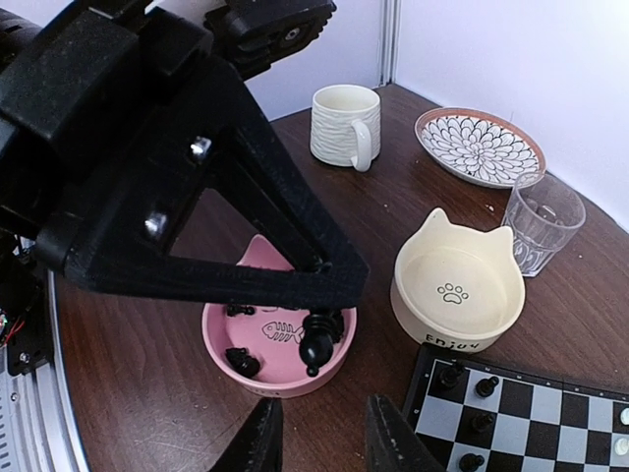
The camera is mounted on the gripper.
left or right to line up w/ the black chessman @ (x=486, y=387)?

Easy: right.

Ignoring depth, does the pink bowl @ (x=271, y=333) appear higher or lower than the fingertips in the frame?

In the frame, the pink bowl @ (x=271, y=333) appears higher than the fingertips.

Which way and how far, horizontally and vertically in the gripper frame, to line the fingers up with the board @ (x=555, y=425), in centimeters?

In the gripper's frame, pointing the fingers straight at the board @ (x=555, y=425) calls for a shift of 19.5 cm to the right and 13.9 cm down.

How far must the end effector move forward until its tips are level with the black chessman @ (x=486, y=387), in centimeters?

Close to 9.4 cm.

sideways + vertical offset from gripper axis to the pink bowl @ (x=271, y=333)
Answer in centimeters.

Shift 4.4 cm to the left and 10.6 cm down.

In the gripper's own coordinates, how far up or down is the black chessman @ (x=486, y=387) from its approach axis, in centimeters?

Shift 11.5 cm down.

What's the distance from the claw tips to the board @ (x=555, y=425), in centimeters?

About 24.6 cm from the board @ (x=555, y=425).

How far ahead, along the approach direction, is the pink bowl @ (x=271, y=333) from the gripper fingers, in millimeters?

Approx. 160 mm.

